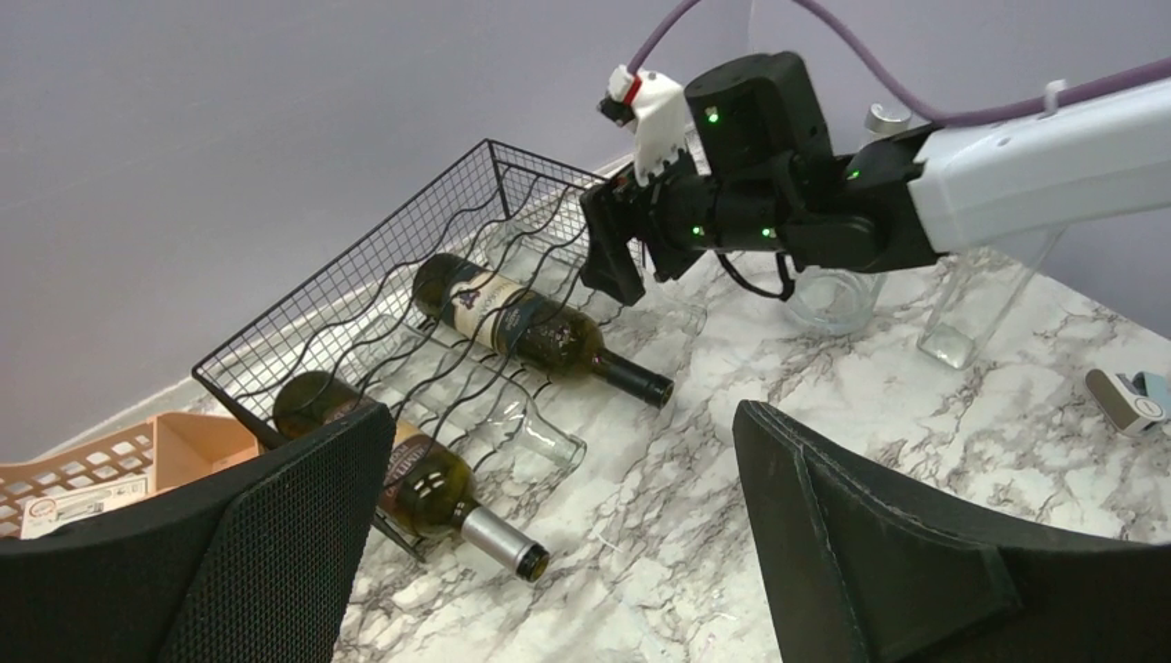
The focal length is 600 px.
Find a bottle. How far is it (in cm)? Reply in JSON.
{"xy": [535, 330], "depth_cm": 55.9}
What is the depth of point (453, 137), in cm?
68.3
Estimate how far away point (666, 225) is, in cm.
45.8
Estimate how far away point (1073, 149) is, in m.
0.266
